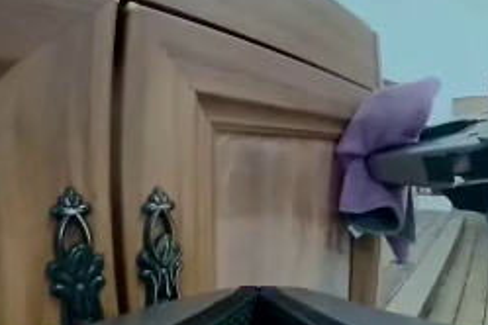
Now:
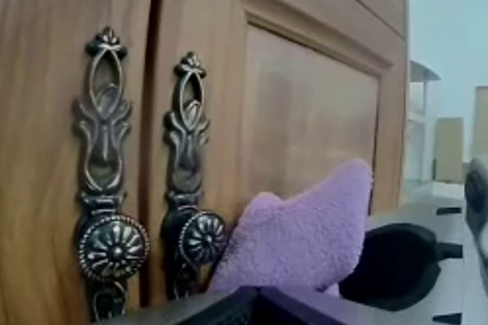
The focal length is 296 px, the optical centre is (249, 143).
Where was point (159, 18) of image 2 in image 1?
[121, 159]
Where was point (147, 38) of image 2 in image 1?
[111, 182]
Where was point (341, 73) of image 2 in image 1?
[314, 148]
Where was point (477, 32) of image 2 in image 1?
[447, 46]
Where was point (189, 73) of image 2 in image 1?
[157, 210]
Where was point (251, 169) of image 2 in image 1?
[227, 275]
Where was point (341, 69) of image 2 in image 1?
[314, 144]
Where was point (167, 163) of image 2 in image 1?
[145, 298]
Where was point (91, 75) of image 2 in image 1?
[59, 239]
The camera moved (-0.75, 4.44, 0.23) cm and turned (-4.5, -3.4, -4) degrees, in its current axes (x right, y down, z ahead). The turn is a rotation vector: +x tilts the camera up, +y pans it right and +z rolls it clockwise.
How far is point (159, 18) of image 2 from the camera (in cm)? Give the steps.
In image 1: (121, 159)
Lens distortion: too large to triangulate
Depth by eye ≈ 11.1 cm
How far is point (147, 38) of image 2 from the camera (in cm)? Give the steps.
In image 1: (111, 182)
Lens distortion: too large to triangulate
Depth by eye ≈ 11.0 cm
